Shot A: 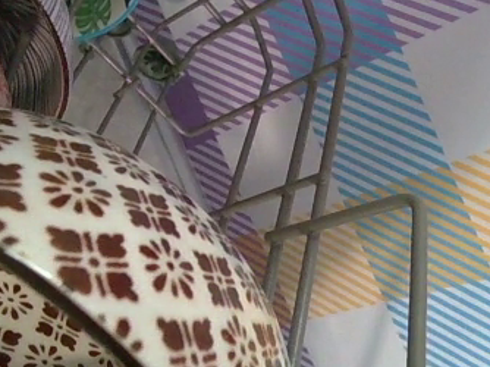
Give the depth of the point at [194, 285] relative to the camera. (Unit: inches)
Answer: 2.5 inches.
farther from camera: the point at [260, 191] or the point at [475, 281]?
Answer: The point at [260, 191].
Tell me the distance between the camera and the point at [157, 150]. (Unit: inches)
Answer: 16.9 inches.
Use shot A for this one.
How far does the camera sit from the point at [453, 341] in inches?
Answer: 16.8 inches.
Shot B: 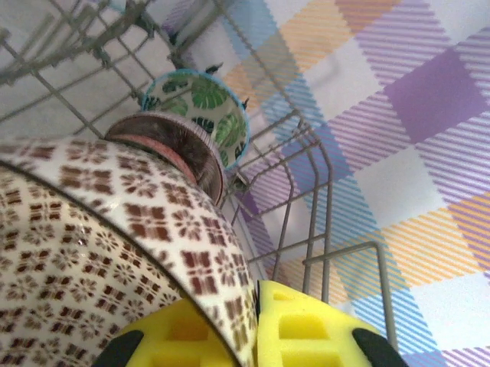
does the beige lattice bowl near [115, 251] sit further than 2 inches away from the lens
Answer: Yes.
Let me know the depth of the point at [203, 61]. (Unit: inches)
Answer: 22.7 inches.
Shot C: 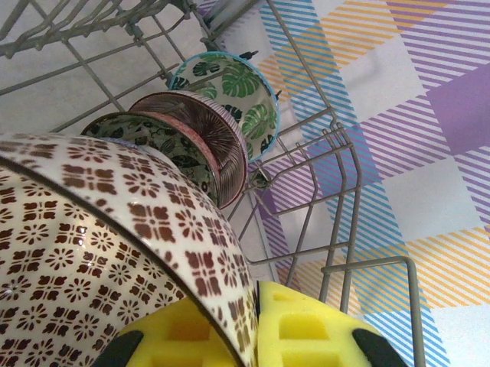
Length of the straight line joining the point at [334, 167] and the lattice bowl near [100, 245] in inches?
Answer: 15.2 inches.
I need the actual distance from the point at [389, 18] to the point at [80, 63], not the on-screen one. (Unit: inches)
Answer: 15.2 inches.
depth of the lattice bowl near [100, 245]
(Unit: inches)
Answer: 5.0 inches.
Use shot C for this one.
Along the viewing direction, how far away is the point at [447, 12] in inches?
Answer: 14.2 inches.
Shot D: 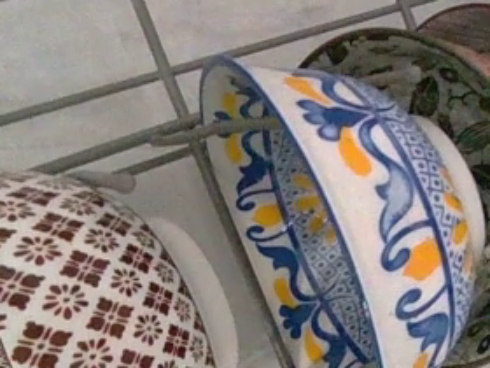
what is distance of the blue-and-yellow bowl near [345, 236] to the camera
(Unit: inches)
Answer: 5.9 inches.
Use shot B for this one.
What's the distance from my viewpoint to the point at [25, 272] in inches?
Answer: 4.6 inches.
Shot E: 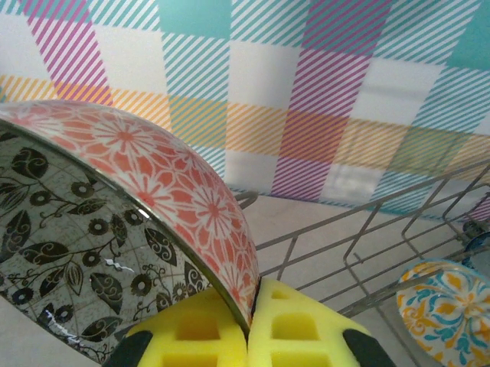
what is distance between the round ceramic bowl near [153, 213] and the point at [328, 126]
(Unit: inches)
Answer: 16.6 inches.
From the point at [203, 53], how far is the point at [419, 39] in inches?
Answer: 10.1 inches.
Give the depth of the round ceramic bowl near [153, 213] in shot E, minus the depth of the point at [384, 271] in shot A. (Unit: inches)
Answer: -15.2 inches.
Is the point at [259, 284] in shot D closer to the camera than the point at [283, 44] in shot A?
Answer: Yes.
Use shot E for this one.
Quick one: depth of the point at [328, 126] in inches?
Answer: 17.3 inches.
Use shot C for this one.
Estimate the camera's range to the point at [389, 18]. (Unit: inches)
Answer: 15.7 inches.
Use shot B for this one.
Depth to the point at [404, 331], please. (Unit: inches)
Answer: 16.5 inches.
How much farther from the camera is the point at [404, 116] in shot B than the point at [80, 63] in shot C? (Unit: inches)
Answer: 4.1 inches.
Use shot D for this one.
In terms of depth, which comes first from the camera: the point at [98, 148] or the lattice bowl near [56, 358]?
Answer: The lattice bowl near [56, 358].
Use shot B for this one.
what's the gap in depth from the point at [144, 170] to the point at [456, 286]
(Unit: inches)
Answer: 12.4 inches.
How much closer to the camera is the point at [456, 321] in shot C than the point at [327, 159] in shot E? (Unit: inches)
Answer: 4.6 inches.
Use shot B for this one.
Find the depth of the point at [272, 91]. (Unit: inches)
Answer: 19.8 inches.
